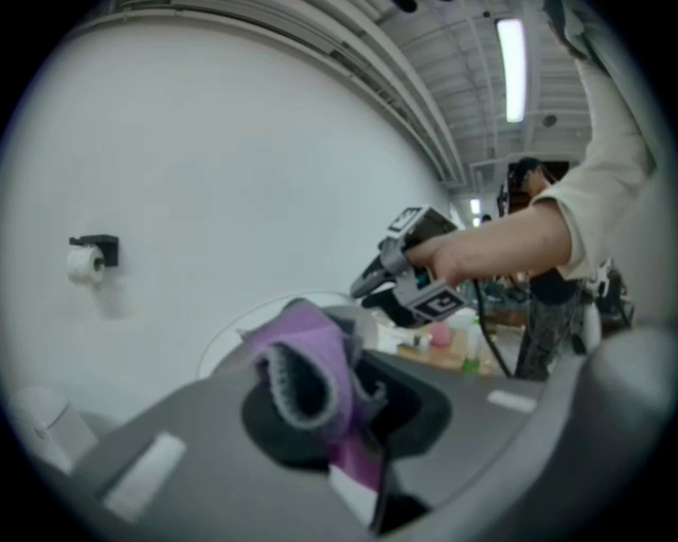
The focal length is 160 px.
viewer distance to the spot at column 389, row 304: 24.2 cm
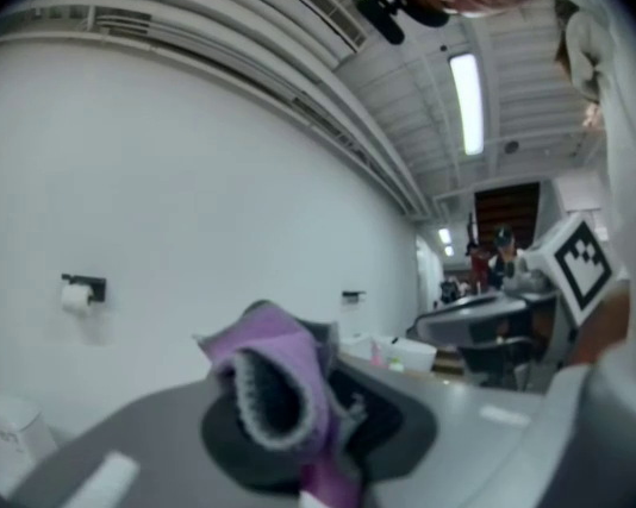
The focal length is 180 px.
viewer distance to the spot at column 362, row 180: 218.7 cm
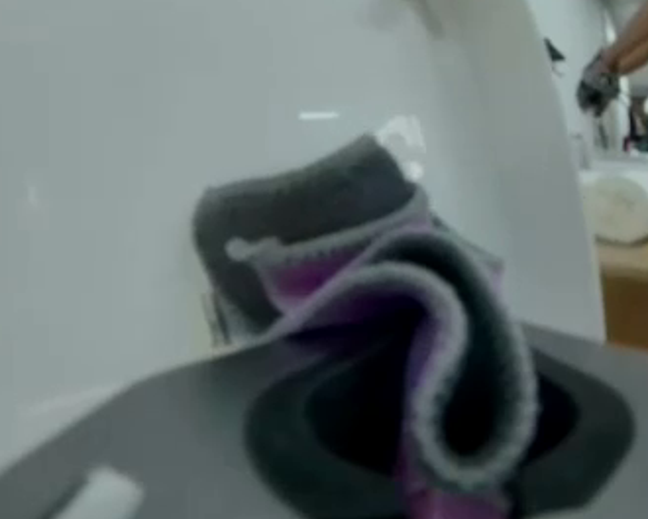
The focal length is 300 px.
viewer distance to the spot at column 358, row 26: 9.6 cm
